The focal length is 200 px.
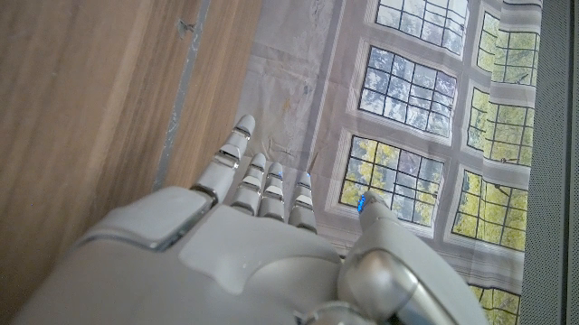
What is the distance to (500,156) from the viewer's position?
613mm

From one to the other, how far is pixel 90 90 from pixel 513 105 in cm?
94.9

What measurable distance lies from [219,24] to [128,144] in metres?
0.215

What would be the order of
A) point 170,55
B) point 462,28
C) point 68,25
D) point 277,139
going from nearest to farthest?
point 68,25 → point 170,55 → point 277,139 → point 462,28

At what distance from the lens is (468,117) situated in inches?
22.53

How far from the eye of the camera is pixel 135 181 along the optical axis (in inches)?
7.00

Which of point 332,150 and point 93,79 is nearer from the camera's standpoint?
point 93,79

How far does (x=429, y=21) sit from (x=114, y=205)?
0.778 m

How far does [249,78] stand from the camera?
19.70 inches

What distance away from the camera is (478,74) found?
0.592 m

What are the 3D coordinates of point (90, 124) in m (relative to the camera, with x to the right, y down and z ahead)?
(-0.126, -0.026, 0.126)

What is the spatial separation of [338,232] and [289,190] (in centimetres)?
15.3

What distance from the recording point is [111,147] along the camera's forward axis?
146mm

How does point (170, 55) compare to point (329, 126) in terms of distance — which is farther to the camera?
point (329, 126)

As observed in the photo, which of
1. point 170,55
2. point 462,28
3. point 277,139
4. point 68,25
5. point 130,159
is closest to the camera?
point 68,25

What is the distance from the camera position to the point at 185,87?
0.746ft

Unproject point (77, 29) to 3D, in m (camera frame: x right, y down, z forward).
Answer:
(-0.115, -0.069, 0.107)

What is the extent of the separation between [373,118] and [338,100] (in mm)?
99

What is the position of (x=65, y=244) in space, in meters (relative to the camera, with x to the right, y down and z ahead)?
(-0.142, 0.043, 0.126)

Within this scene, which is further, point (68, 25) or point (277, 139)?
point (277, 139)

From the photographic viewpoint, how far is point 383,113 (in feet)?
1.720

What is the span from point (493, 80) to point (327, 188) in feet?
2.115

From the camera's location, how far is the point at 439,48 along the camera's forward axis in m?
0.564
